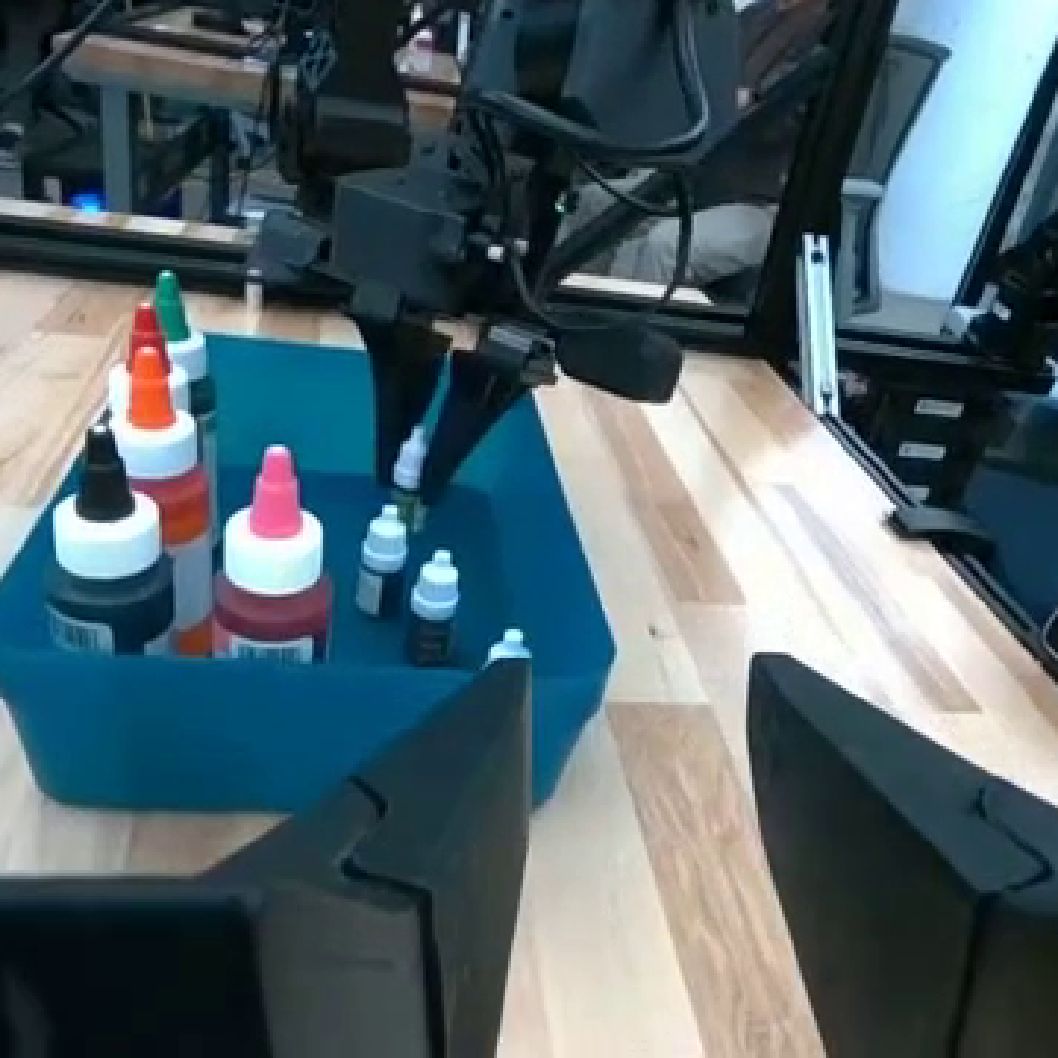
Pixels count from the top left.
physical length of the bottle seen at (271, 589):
6.2 centimetres
